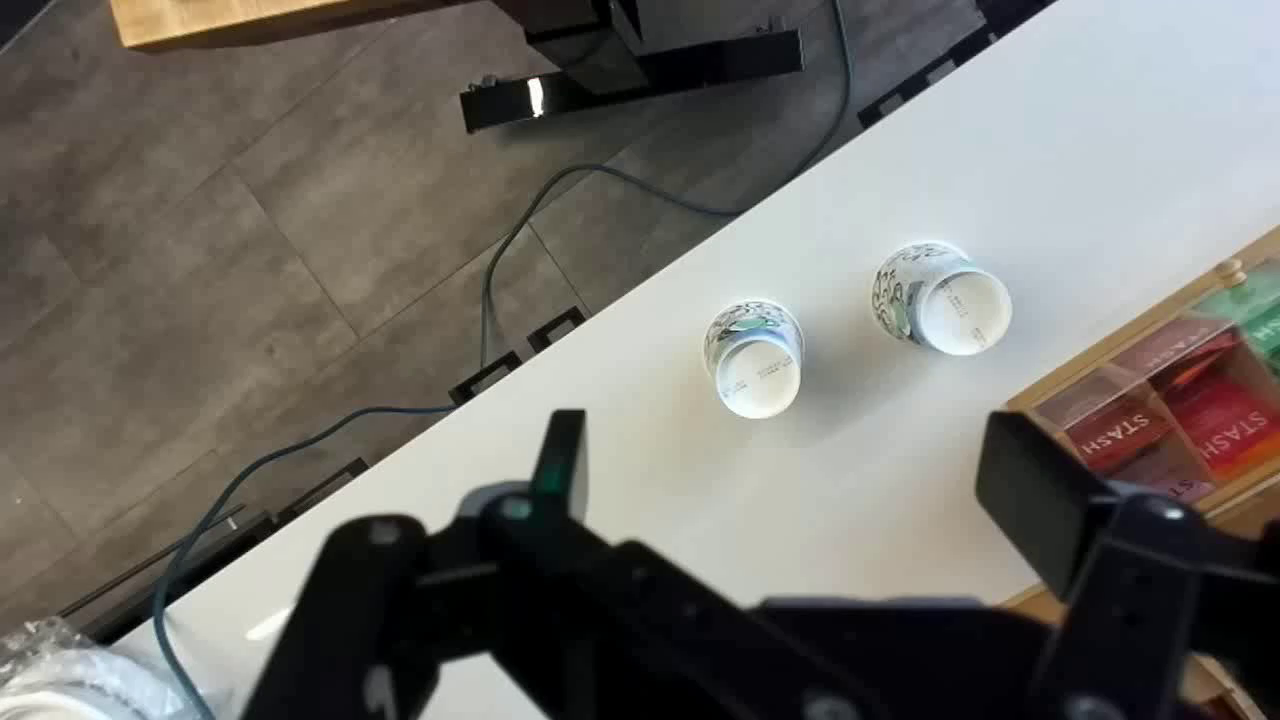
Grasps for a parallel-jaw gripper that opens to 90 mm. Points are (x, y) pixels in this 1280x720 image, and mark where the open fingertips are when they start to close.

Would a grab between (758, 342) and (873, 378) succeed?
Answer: No

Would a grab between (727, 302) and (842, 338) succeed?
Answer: No

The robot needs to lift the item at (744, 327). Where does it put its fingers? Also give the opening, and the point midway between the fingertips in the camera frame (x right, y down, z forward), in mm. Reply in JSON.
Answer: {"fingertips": [[701, 366], [808, 352]], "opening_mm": 81, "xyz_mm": [83, -2, 554]}

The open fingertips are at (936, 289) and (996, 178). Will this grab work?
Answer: No

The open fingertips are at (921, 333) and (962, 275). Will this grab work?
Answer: No

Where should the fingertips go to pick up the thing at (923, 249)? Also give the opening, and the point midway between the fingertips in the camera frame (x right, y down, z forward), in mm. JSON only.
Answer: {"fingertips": [[912, 356], [971, 251]], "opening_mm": 84, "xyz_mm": [213, -42, 527]}

